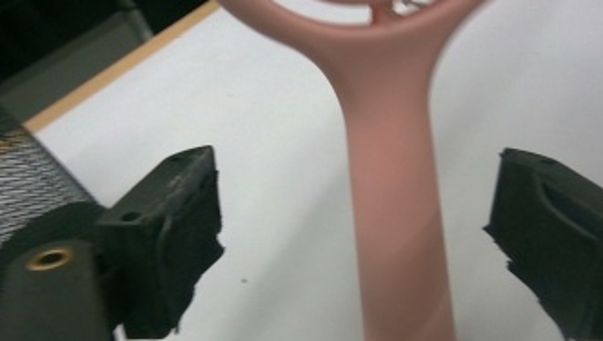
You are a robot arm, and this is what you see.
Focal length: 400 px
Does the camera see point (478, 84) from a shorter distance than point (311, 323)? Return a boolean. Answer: false
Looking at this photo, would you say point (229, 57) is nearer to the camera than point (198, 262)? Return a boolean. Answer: false
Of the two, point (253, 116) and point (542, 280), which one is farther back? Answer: Point (253, 116) is the more distant one.
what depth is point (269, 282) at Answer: Roughly 0.18 meters from the viewpoint.
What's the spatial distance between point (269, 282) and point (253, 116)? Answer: It's about 0.14 meters.
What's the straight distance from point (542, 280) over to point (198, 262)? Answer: That's roughly 0.08 meters.
